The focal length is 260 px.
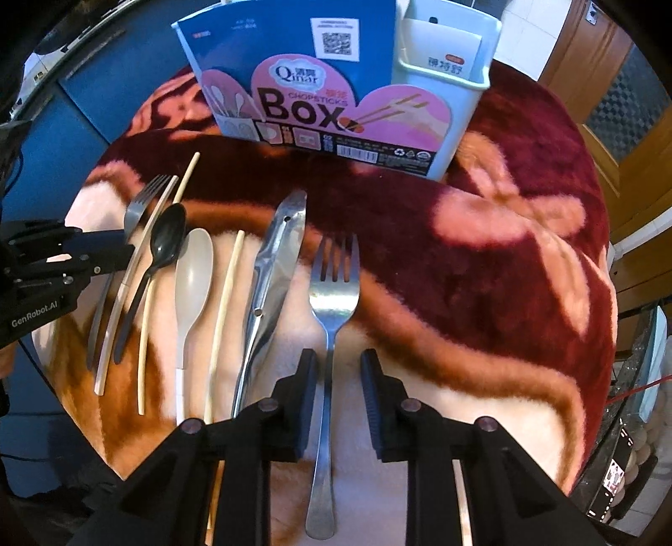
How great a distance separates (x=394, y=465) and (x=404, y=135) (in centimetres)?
17.8

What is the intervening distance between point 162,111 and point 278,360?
32.7 centimetres

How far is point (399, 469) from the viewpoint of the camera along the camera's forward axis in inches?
4.21

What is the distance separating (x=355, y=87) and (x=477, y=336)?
0.143 meters

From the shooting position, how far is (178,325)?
12.5cm

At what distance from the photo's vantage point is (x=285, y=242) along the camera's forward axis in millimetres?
138

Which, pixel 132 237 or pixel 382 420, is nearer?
pixel 382 420

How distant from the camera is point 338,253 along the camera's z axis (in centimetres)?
13.6

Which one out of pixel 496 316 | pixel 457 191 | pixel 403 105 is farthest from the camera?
pixel 457 191

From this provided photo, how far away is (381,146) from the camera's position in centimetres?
13.6

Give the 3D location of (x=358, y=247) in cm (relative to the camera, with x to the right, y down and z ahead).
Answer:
(1.2, -2.4, 13.7)

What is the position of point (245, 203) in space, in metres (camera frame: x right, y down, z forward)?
(-0.057, -0.055, 0.148)

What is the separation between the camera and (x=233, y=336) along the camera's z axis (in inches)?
5.04

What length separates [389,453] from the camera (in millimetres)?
66

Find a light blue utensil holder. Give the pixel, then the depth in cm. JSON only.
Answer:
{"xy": [441, 84], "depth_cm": 8.4}

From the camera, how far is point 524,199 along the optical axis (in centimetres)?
16.1

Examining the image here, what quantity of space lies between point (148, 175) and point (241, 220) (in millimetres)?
122

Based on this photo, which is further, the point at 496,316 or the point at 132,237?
the point at 132,237
